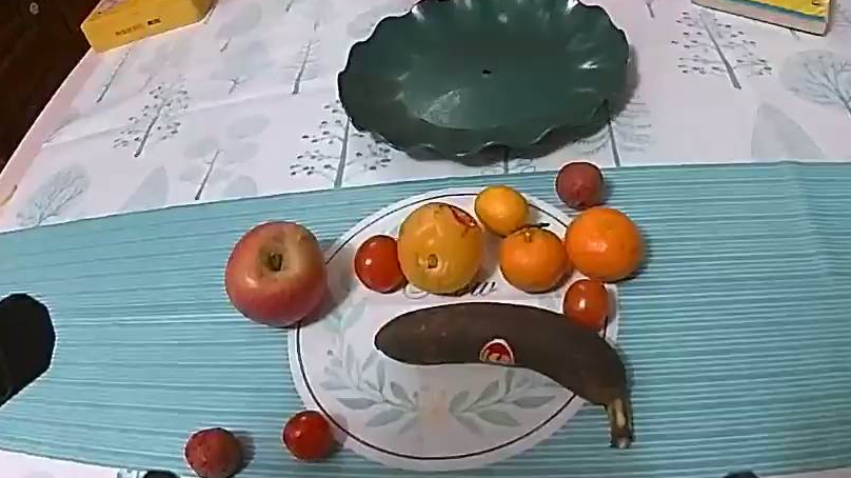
Reading the image from its top edge downward, does the small red fruit at (310, 435) come after the red apple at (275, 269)?
yes

To push the blackened banana toward the small red fruit at (310, 435), should I put my hand on the left or right side of the blackened banana, as seen from the camera?
right

